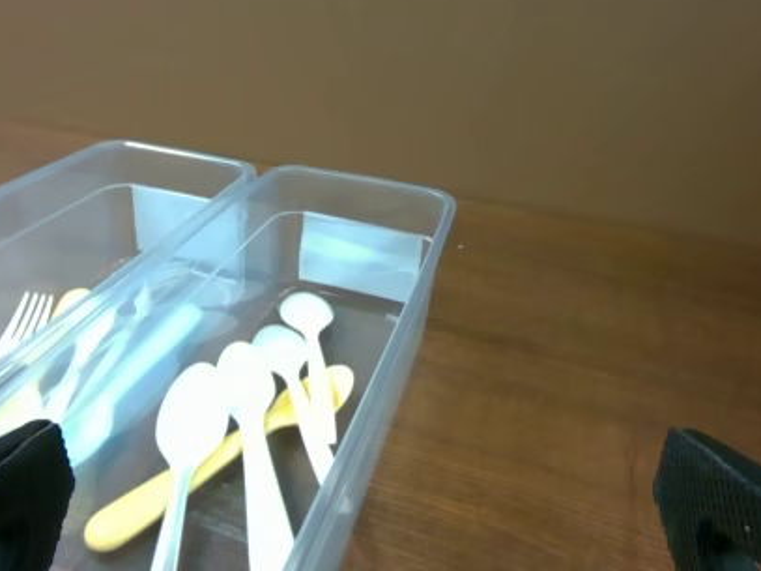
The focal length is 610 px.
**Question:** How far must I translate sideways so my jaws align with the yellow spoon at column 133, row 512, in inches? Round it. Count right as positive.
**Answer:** -4

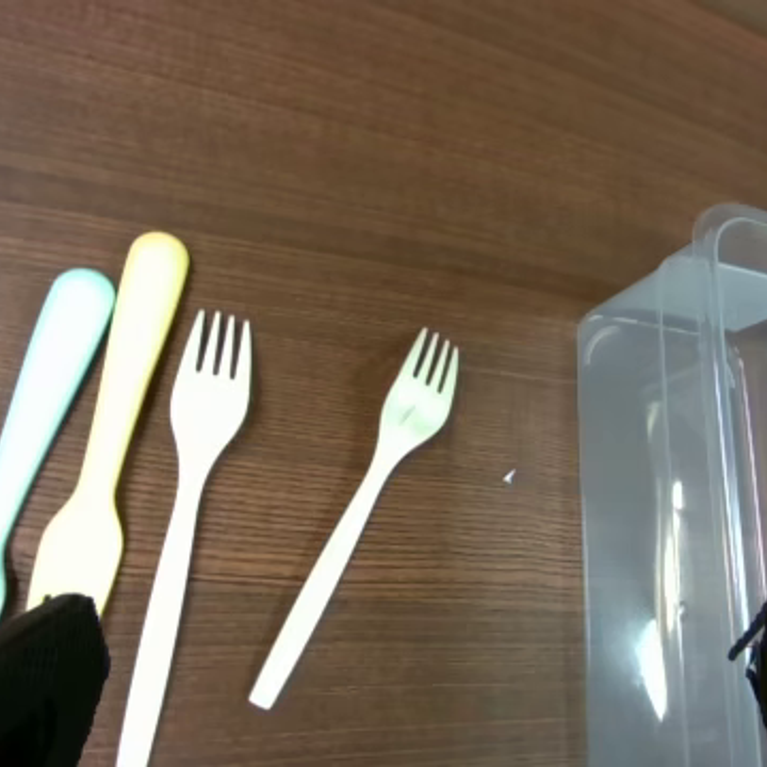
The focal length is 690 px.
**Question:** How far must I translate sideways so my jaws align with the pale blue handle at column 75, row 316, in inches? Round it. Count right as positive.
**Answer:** -5

